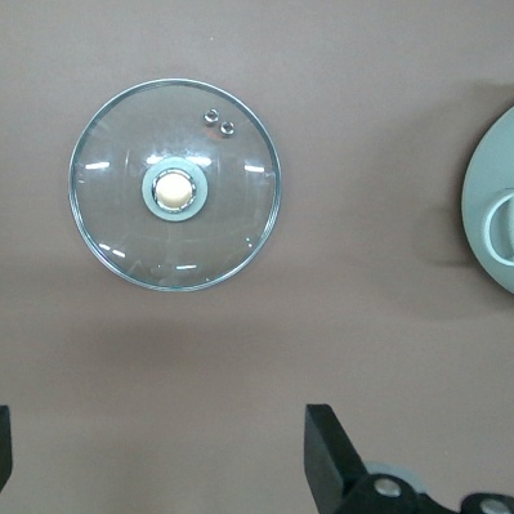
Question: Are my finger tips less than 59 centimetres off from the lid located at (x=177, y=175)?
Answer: yep

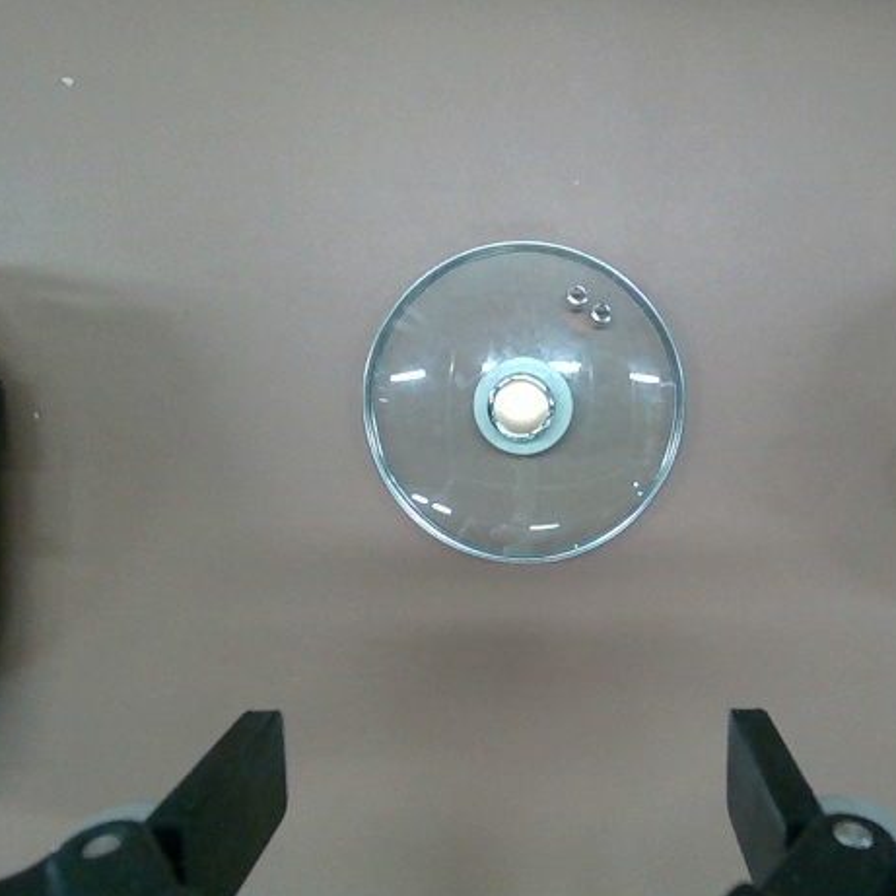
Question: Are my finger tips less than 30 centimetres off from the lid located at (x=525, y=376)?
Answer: nope

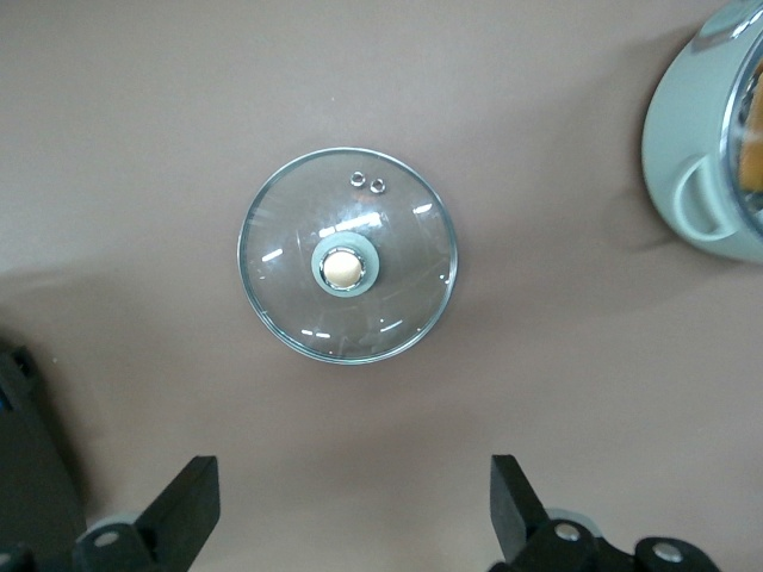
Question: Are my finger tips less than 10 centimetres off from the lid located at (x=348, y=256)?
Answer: nope

